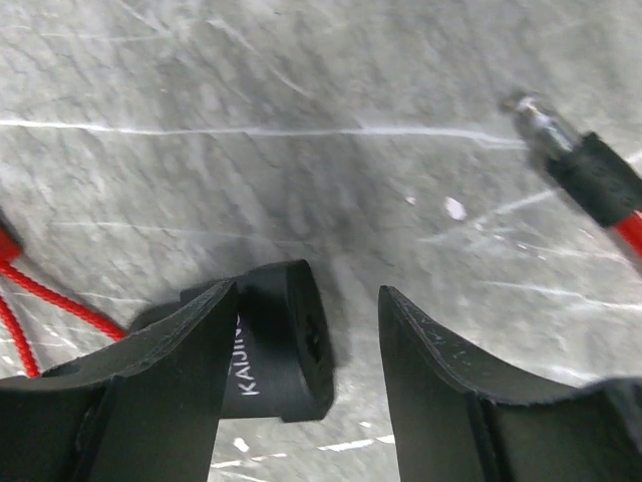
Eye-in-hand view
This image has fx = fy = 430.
The range from the camera to the black padlock at pixel column 277, row 345 is 14.8 cm.
The range from the camera to the spot at pixel column 89, row 448 is 5.8 cm.
The range from the camera to the spot at pixel column 562, row 173 is 13.0 cm.
The range from the camera to the spot at pixel column 258, row 218 is 16.9 cm.
The range from the camera to the spot at pixel column 410, row 258 is 15.9 cm.
